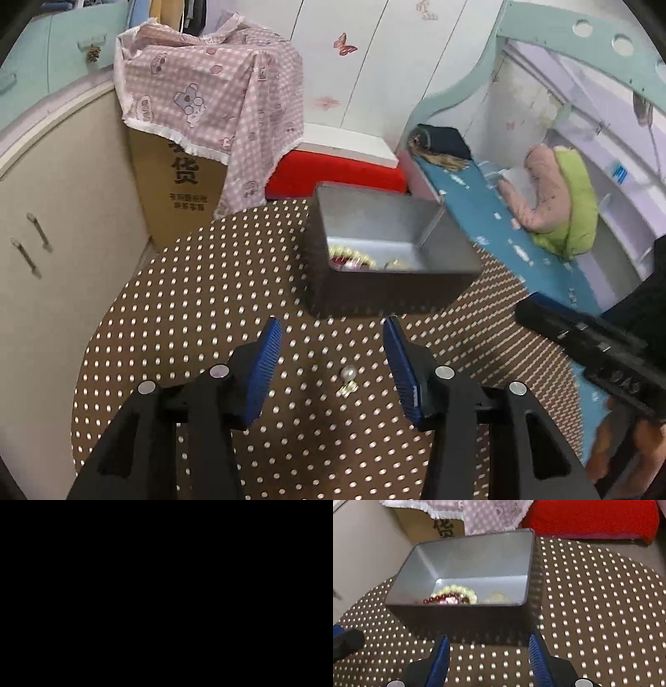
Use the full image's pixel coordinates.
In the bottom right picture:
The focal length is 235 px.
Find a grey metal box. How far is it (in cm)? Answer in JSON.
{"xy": [468, 614], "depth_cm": 19.3}
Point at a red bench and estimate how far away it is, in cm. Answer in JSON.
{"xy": [594, 512], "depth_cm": 108.4}
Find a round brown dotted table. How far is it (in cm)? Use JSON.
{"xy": [624, 637], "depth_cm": 19.1}
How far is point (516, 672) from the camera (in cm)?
20.4
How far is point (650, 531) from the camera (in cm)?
104.5
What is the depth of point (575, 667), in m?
0.189
